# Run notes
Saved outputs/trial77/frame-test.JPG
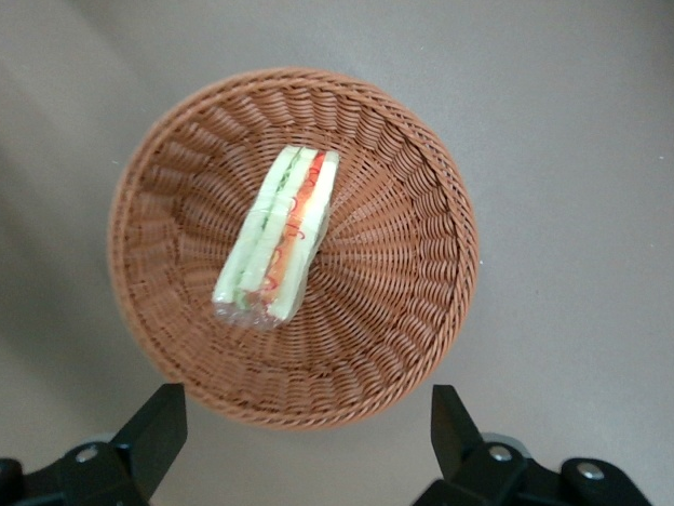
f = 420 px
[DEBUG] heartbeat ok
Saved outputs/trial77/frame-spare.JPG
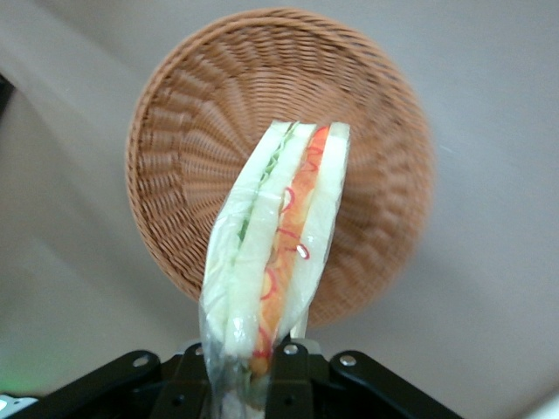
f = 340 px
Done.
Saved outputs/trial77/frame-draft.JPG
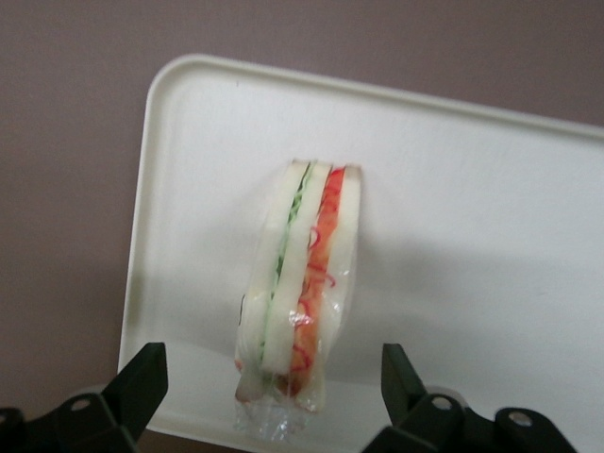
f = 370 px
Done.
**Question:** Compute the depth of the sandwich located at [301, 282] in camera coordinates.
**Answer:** 18.0 centimeters

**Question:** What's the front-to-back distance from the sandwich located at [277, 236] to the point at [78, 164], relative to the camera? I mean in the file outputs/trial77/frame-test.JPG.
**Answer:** 9.2 centimeters

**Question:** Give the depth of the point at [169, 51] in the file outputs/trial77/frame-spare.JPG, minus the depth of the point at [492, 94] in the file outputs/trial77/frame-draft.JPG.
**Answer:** 13.9 centimeters

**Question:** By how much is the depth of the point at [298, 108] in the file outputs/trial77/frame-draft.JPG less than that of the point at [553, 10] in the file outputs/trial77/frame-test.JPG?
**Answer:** 10.8 centimeters

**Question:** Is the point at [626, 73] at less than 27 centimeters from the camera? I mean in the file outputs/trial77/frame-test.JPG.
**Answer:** nope

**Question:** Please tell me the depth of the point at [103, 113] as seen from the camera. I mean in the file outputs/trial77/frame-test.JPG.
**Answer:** 36.7 centimeters

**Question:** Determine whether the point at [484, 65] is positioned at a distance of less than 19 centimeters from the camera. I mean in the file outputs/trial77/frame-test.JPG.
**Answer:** nope

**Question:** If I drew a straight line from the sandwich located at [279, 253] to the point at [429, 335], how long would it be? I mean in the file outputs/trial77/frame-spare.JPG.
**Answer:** 28.0 centimeters

